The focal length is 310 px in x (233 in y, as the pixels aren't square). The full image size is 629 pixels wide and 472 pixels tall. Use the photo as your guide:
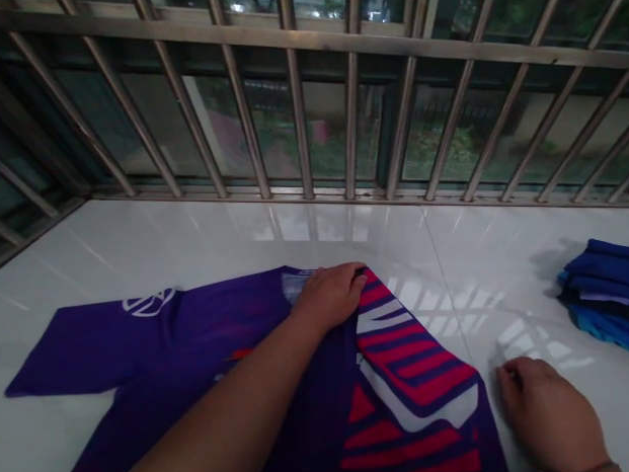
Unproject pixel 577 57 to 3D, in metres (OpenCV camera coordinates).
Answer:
(0.436, -0.396, 0.426)

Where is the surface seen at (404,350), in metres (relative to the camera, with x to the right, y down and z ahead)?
(0.135, 0.224, 0.457)

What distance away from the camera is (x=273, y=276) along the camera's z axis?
0.603 meters

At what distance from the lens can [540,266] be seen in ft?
1.842

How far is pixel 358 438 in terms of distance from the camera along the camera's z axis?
0.377m

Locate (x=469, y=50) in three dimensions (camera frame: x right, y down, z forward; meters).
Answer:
(0.251, -0.402, 0.451)

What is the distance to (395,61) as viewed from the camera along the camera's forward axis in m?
0.509

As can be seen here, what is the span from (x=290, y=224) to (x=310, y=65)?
502mm

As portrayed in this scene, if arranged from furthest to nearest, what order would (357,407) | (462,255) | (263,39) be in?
(462,255) → (263,39) → (357,407)

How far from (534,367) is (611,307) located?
0.210m

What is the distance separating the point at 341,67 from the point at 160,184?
589 mm

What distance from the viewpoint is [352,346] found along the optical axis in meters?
0.475

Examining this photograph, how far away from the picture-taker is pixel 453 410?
38.1 cm

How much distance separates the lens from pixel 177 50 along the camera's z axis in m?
0.539

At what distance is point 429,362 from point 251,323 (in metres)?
0.278

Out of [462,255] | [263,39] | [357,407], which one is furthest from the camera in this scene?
[462,255]

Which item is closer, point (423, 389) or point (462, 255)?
point (423, 389)

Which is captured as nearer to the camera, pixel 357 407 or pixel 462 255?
pixel 357 407

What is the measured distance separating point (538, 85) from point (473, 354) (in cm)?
65.2

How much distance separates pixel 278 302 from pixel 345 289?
0.123 metres

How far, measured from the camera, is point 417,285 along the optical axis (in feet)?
3.552

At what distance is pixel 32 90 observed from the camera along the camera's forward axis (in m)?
0.688
